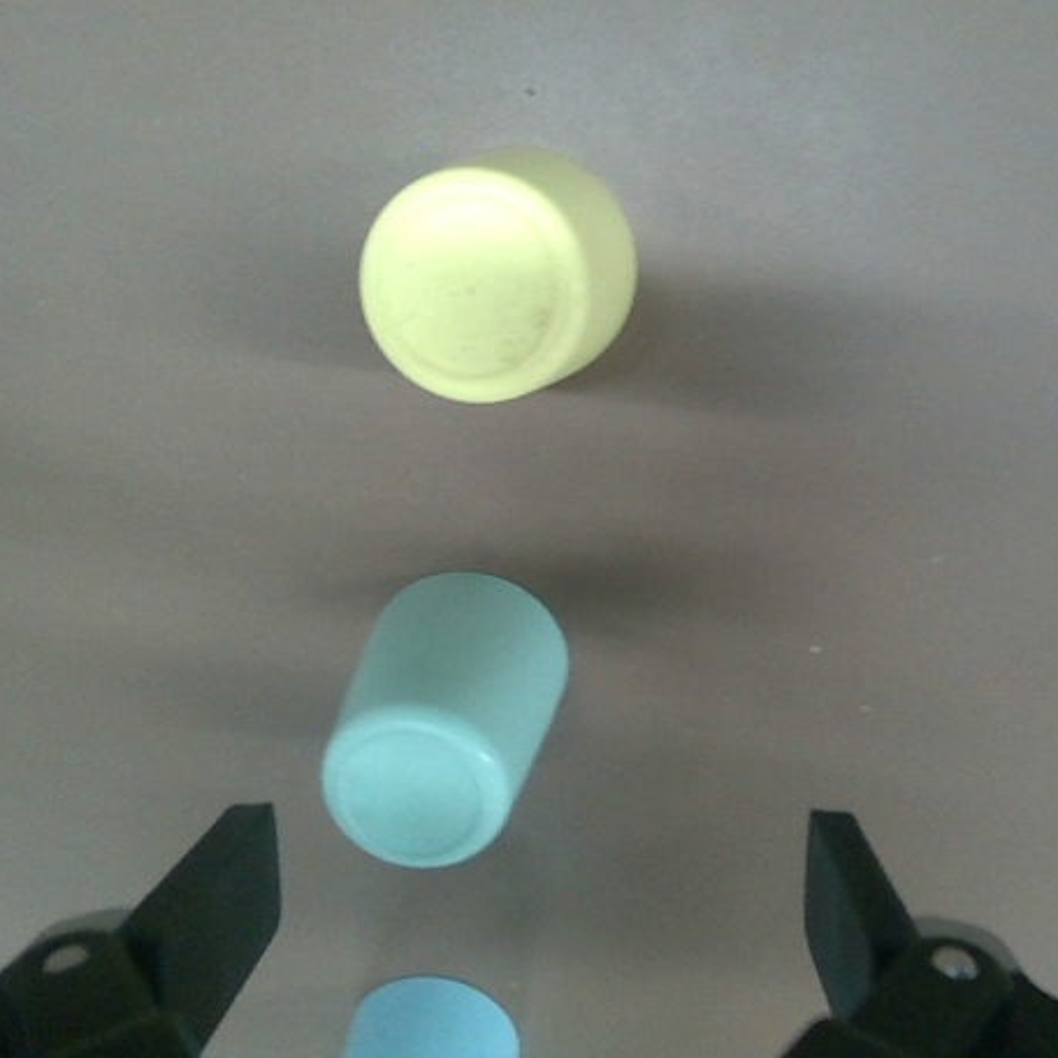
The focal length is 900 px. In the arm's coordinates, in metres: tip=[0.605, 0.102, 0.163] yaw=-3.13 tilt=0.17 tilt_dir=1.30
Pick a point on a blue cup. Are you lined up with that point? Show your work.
Blue cup: at (462, 669)
Where the gripper would land: (598, 540)
Gap right in the picture ≈ -0.040 m
Gap up in the picture ≈ -0.023 m
Picture right, in the arm's axes = (cos(yaw), sin(yaw)) = (cos(-3.13), sin(-3.13)) = (-1.000, -0.012)
Picture up, in the arm's axes = (-sin(yaw), cos(yaw)) = (0.012, -1.000)
Move = gap right × picture right + gap up × picture up = -0.040 × (-1.000, -0.012) + (-0.023) × (0.012, -1.000) = (0.040, 0.023) m
New position = tip + move = (0.605, 0.102) + (0.040, 0.023) = (0.645, 0.125) m
Length of the move = √(0.040² + 0.023²) = 0.046 m
Lined up (within 0.02 m)? 0.046 ≥ 0.02, so no
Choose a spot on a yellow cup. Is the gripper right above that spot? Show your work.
Yellow cup: at (499, 263)
Where the gripper would land: (598, 540)
Gap right in the picture ≈ -0.018 m
Gap up in the picture ≈ 0.099 m
Picture right, in the arm's axes = (cos(yaw), sin(yaw)) = (cos(-3.13), sin(-3.13)) = (-1.000, -0.012)
Picture up, in the arm's axes = (-sin(yaw), cos(yaw)) = (0.012, -1.000)
Move = gap right × picture right + gap up × picture up = -0.018 × (-1.000, -0.012) + 0.099 × (0.012, -1.000) = (0.019, -0.099) m
New position = tip + move = (0.605, 0.102) + (0.019, -0.099) = (0.624, 0.003) m
Length of the move = √(0.019² + (-0.099)²) = 0.101 m
Lined up (within 0.02 m)? 0.101 ≥ 0.02, so no
